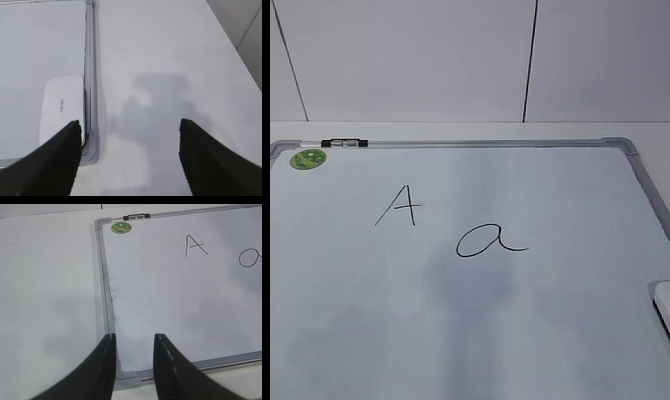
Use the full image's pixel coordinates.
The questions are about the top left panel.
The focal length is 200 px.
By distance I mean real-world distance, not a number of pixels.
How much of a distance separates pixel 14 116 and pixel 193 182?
33.0 cm

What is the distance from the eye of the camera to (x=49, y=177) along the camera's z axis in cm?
7.6

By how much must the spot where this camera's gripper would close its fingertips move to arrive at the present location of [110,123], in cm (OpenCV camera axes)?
(-3.5, 3.0, 21.8)

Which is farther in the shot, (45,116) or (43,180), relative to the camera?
(45,116)

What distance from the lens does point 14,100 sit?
14.04 inches

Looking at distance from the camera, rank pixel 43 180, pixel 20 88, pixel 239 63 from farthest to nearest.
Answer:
pixel 239 63
pixel 20 88
pixel 43 180

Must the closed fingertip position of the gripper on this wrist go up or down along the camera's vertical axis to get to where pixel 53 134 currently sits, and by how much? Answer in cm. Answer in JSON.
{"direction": "down", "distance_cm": 3.6}

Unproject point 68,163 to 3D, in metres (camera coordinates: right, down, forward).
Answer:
(-0.030, 0.035, 0.097)

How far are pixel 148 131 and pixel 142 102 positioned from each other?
2.19 inches

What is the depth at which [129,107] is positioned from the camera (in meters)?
0.356

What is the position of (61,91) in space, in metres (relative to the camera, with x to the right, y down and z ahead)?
(-0.115, 0.001, 0.329)

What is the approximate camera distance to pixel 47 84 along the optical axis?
345 mm

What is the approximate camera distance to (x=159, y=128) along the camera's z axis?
0.334 metres

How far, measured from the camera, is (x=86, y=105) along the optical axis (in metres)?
0.347

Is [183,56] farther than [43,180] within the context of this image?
Yes

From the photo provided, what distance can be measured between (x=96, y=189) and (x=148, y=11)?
1.412 ft

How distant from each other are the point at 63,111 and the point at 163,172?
6.81 inches

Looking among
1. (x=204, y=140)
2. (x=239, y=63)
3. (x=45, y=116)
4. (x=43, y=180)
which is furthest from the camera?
(x=239, y=63)

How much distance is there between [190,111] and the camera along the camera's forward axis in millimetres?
353

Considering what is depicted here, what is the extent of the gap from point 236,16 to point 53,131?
1.941ft

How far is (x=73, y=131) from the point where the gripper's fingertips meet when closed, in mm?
34

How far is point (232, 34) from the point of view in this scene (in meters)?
0.646

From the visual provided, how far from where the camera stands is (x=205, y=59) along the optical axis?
427 millimetres

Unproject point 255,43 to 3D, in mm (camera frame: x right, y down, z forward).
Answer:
(363, -137, 594)

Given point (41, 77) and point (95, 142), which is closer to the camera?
point (95, 142)

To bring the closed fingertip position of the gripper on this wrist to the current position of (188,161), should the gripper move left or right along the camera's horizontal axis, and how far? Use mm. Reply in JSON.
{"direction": "right", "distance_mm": 30}

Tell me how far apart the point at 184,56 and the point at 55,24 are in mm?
309
